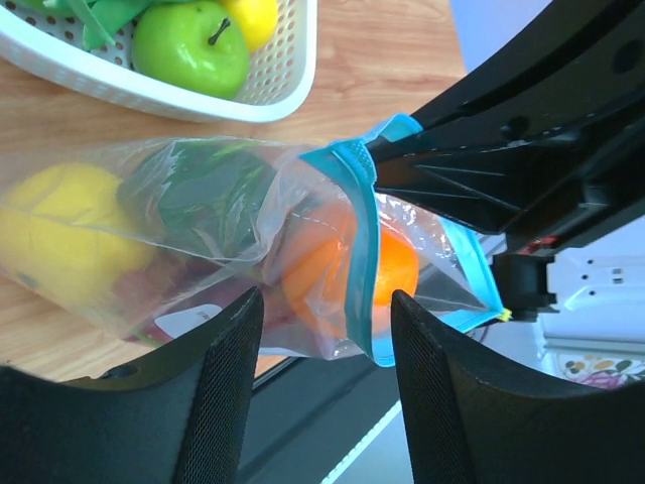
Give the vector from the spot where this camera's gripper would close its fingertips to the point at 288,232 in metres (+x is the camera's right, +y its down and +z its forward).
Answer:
(-0.015, -0.025, 0.008)

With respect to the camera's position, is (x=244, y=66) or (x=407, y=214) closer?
(x=407, y=214)

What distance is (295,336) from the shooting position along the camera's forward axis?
0.163 metres

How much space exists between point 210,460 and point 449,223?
0.146 meters

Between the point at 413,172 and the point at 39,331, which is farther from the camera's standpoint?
the point at 39,331

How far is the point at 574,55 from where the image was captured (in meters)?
0.117

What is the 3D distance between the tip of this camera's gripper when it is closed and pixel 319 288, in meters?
0.007

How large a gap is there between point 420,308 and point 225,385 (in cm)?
6.3

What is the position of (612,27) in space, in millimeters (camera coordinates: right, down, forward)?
(79, -61, 109)

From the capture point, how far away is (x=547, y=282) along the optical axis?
455 mm

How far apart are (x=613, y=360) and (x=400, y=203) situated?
2.668 ft

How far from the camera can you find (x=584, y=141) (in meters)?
0.120

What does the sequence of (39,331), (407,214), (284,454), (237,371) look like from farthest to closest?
(284,454) → (39,331) → (407,214) → (237,371)

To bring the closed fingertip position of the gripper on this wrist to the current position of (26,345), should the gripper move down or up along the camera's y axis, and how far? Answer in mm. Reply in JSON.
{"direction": "down", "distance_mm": 42}

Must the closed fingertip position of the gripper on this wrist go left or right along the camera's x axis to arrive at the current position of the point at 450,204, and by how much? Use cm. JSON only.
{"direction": "right", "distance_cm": 5.5}

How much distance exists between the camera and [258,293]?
5.51 inches

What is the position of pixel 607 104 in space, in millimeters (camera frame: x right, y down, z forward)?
(72, -37, 101)

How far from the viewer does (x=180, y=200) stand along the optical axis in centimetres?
17.7

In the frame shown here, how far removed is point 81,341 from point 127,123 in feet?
0.529

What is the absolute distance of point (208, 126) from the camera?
342 millimetres

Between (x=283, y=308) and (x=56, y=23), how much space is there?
0.867 ft

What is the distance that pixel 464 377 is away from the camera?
0.072 m

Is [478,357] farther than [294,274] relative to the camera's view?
No

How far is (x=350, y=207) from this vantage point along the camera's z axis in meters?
0.152

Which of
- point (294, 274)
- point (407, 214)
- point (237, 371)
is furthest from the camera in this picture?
point (407, 214)

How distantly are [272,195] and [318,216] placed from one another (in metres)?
0.021

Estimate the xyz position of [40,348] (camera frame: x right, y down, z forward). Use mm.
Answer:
(-183, 66, 247)
